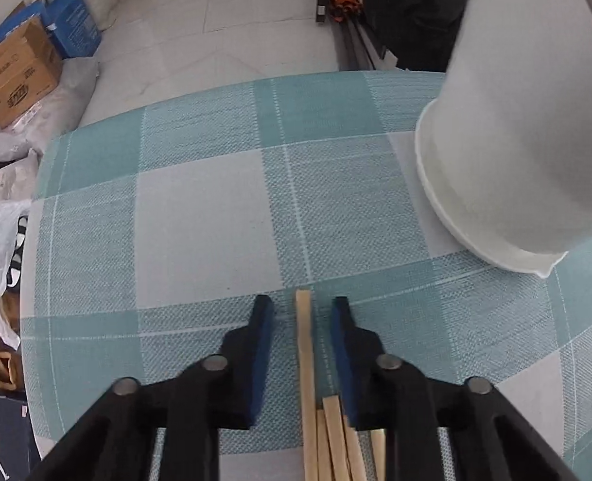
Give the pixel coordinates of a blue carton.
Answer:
[72,23]

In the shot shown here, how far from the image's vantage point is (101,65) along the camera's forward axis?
73.3cm

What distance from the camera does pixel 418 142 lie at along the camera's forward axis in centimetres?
13.1

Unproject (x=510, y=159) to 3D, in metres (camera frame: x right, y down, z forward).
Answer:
(0.069, -0.026, 0.076)

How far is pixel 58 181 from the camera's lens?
13.8cm

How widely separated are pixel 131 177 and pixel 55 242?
59 mm

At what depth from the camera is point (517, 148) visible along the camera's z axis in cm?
7.1

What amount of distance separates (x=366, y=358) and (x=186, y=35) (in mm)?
1047

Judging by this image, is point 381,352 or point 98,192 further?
point 98,192

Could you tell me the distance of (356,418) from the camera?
0.07m

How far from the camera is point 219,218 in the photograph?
0.13 meters

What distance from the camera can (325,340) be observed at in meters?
0.12

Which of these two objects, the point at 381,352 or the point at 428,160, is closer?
the point at 381,352

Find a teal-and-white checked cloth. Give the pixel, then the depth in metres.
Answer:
[202,203], 0.135 metres

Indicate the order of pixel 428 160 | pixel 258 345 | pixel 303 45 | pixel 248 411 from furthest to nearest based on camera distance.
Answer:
pixel 303 45 → pixel 428 160 → pixel 258 345 → pixel 248 411

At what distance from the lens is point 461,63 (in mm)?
82

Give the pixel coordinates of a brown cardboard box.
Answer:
(21, 72)

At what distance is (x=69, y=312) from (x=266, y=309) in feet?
0.34

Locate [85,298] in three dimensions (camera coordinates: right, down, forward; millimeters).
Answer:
(-103, 29, 118)

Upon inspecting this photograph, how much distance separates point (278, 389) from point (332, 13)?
96.8 cm
